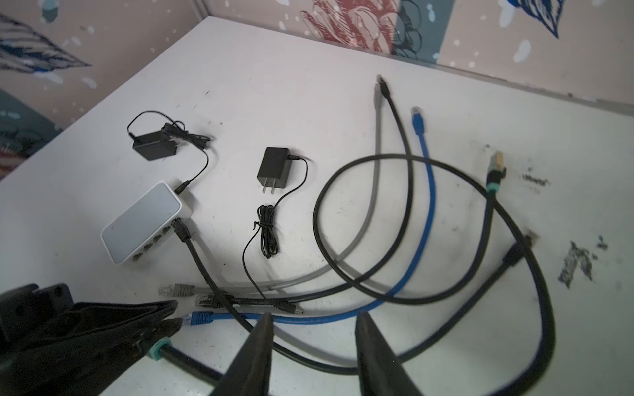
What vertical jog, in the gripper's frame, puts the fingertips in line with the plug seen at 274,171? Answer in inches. down: 0.8
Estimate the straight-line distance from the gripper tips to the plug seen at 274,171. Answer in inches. 8.9
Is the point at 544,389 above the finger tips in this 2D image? no
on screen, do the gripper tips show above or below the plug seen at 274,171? below
